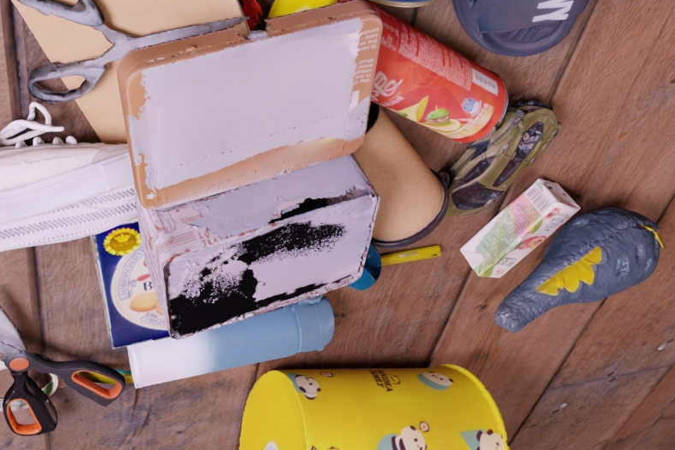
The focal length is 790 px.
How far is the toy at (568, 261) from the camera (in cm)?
87.3
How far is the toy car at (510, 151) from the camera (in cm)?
77.8
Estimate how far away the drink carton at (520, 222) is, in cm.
85.9
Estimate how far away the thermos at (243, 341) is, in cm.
83.5
